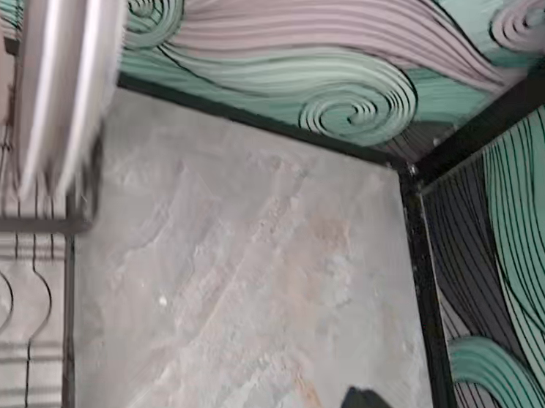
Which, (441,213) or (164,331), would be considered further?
(441,213)

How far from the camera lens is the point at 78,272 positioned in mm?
501

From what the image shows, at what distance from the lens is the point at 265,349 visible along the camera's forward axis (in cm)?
57.7

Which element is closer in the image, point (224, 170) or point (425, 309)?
point (224, 170)

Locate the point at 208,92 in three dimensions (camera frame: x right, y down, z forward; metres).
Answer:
(-0.091, -0.147, 0.689)

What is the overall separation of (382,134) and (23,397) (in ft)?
1.880

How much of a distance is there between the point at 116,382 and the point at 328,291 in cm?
28.0

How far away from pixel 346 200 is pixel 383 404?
0.634 meters

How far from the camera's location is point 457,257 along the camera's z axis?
73.7 centimetres

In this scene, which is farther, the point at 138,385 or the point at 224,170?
the point at 224,170

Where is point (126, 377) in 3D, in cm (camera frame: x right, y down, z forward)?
(-14.5, 15.9, 48.6)

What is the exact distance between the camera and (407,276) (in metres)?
0.721

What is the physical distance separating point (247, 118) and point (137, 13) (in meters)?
0.216

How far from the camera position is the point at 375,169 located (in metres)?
0.783

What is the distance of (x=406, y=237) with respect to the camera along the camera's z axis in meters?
0.752

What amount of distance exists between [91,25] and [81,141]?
0.178ft

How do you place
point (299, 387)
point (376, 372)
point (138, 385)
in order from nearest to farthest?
point (138, 385) < point (299, 387) < point (376, 372)

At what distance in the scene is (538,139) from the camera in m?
0.670

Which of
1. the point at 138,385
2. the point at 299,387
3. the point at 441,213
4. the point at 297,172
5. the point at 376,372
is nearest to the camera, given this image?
the point at 138,385

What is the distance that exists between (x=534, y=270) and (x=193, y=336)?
38.0 centimetres

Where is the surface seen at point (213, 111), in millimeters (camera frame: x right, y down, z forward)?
(-83, -121, 687)

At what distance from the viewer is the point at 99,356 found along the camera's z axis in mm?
481

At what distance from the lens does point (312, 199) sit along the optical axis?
0.703m
